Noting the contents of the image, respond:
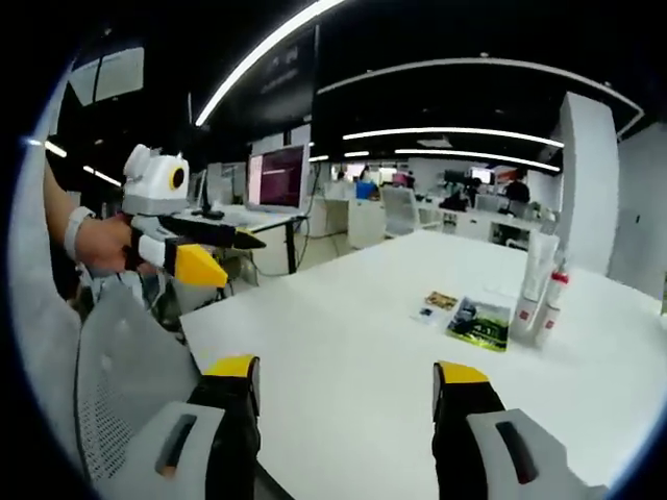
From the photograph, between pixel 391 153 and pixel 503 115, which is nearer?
pixel 503 115

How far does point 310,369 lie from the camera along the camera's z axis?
26.9cm

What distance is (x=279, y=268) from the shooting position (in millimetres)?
2118

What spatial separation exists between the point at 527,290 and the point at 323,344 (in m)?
0.350

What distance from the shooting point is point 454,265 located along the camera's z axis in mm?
644

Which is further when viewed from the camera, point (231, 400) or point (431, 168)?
point (431, 168)

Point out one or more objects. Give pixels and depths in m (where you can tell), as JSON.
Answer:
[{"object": "tall white tube", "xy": [534, 280], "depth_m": 0.268}, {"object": "red cap", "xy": [560, 278]}]

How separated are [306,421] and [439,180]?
5.876 meters

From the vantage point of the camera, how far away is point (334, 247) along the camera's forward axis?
327.7 cm

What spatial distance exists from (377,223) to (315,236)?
1.429 metres

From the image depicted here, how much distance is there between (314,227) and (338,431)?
12.053 feet

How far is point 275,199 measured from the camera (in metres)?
0.760

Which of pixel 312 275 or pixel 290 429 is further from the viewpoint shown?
pixel 312 275

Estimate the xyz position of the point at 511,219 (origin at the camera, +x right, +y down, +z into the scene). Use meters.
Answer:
(1.984, -0.501, 2.096)

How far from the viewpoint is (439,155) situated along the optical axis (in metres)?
4.905

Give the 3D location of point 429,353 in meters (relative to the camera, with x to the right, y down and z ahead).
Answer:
(0.124, 0.139, 0.293)

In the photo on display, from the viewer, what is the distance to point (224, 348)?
290mm

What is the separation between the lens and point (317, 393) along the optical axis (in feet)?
0.757
